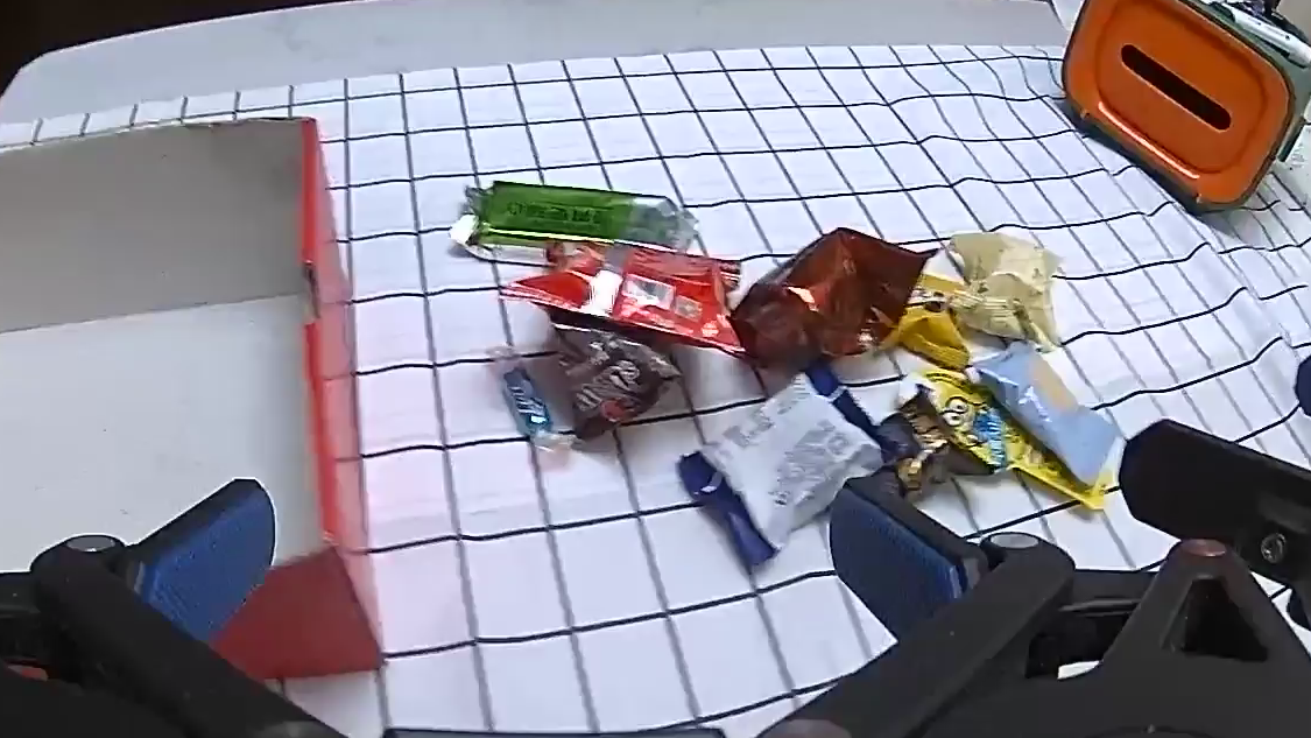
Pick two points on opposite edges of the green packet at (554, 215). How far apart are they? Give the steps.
Actual span ~ 12.4 cm
Opposite edges: (460, 217), (690, 214)
Span in the image = sqrt((690 - 460)**2 + (217 - 214)**2) = 230 px
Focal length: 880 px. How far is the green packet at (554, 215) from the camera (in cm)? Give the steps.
Distance from the camera = focal length * actual span / span in the image = 880 * 12.4 / 230 = 47.4 cm
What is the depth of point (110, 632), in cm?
7.3
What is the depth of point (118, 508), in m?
0.34
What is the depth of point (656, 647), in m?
0.32
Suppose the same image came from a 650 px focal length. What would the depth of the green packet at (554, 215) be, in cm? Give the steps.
Distance from the camera = focal length * actual span / span in the image = 650 * 12.4 / 230 = 35.0 cm
